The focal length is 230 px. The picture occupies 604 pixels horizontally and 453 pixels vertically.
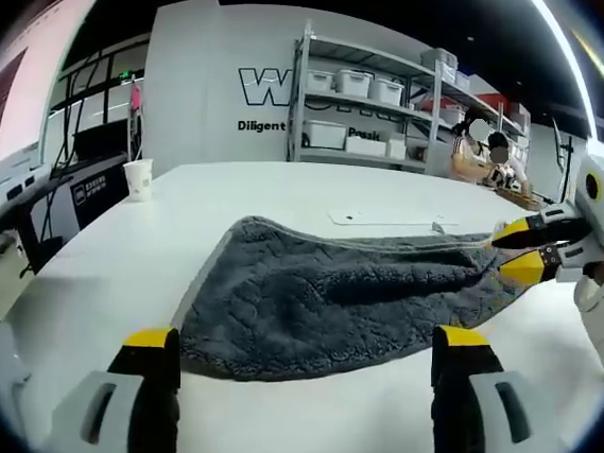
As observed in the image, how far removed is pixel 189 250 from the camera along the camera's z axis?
0.792 ft

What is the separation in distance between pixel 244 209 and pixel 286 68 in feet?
8.086

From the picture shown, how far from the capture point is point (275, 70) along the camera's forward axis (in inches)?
81.78

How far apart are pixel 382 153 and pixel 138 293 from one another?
8.524 ft

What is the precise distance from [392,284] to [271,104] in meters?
2.540

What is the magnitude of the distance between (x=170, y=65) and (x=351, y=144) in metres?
2.228

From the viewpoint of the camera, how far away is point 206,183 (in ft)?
1.732

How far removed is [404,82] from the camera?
2.344 metres

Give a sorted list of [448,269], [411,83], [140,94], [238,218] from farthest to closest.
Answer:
[411,83]
[140,94]
[238,218]
[448,269]

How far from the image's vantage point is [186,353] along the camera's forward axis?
0.363 ft

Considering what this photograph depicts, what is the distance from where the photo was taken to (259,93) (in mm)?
2163

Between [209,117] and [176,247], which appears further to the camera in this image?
[209,117]

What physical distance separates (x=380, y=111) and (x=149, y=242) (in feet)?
9.630

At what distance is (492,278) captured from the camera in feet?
0.673

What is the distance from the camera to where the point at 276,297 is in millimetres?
161

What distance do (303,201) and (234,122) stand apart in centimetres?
224.0

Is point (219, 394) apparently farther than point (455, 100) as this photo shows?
No

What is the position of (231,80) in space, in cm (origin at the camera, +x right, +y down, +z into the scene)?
(-77.2, -162.0, 201.1)

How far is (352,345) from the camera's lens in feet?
0.453

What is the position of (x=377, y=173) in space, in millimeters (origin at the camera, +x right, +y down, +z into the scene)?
(292, -207, 824)

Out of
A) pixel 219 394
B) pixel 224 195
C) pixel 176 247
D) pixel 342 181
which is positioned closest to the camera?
pixel 219 394

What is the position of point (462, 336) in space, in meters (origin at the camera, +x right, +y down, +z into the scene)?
(0.075, 0.051, 0.076)
